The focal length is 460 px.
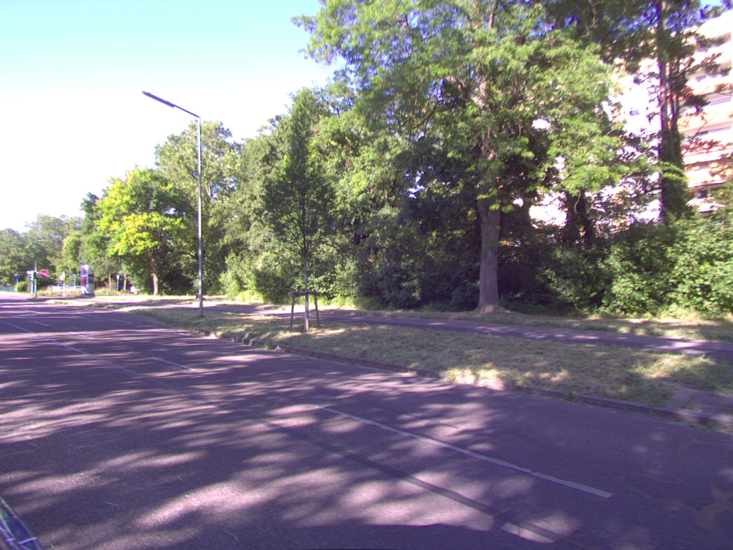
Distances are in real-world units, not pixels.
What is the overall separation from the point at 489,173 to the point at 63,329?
52.3ft

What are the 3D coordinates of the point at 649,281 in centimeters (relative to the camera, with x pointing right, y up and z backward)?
(1030, -21, -1697)

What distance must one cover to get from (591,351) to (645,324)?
24.7 ft

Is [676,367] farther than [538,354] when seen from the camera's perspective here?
No

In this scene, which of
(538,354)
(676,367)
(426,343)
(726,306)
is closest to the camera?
(676,367)

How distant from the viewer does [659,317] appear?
1710 cm

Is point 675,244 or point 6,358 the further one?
point 675,244

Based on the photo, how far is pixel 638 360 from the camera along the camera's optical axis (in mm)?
8518

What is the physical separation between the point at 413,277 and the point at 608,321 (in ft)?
25.5

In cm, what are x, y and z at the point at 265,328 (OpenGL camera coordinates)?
(-334, -172, -1497)

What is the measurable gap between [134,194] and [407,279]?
2874 centimetres

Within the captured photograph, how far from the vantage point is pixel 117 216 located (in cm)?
4197

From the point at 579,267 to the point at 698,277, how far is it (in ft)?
12.6

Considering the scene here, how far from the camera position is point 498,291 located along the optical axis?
55.5 feet

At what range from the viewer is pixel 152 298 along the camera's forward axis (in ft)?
141

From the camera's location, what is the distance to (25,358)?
9.34 m

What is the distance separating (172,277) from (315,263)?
104 ft

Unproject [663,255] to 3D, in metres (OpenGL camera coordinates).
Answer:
(10.98, 0.71, -17.24)

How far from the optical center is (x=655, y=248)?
1760 centimetres

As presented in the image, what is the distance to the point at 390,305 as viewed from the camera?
2153 centimetres

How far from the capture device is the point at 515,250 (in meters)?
22.7

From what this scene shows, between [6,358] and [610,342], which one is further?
[610,342]

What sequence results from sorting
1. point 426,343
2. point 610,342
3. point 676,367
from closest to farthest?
1. point 676,367
2. point 426,343
3. point 610,342
